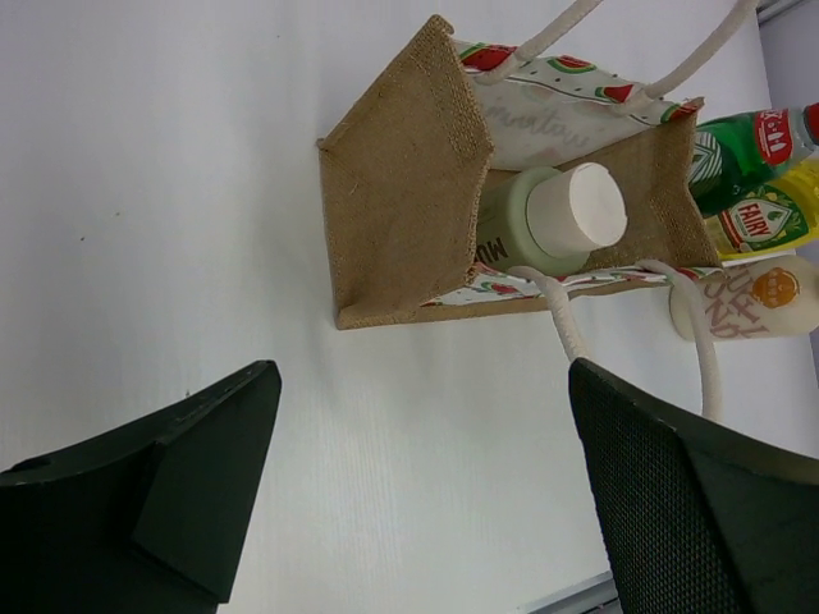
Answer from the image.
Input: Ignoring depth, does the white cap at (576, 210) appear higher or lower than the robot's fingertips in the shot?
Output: higher
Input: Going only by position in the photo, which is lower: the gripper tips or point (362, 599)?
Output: point (362, 599)
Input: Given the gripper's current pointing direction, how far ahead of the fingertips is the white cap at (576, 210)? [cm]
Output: about 12.9 centimeters
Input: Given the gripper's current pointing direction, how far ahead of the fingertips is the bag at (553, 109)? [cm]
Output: about 23.5 centimeters
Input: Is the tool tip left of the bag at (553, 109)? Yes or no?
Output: yes
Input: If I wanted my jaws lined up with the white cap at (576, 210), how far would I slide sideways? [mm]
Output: right: 83 millimeters
